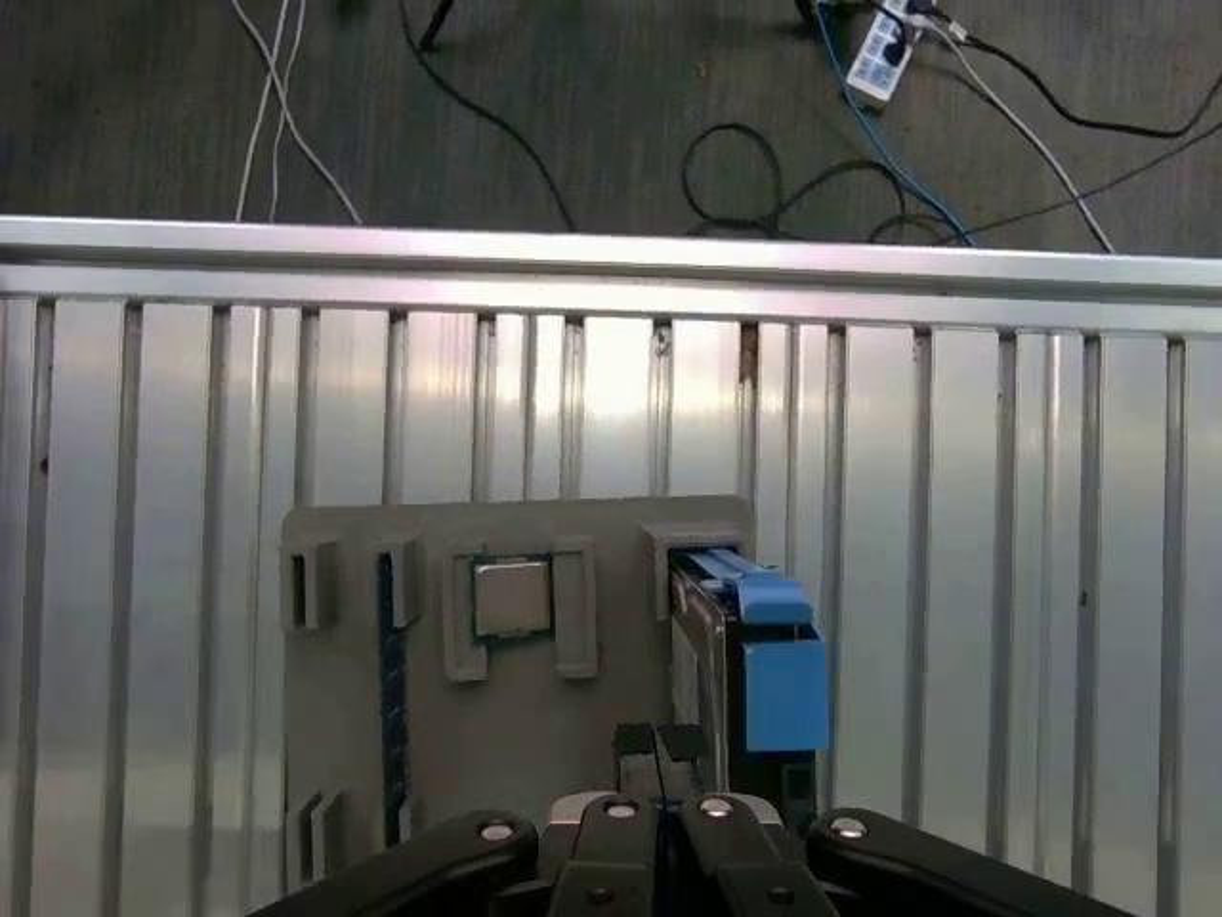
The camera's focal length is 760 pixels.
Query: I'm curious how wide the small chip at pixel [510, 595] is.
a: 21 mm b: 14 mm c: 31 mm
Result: c
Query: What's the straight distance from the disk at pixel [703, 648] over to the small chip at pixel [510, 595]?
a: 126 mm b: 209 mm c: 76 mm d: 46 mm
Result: a
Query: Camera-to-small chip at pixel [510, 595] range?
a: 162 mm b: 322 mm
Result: b
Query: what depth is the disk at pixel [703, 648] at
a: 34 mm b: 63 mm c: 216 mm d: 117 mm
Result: c
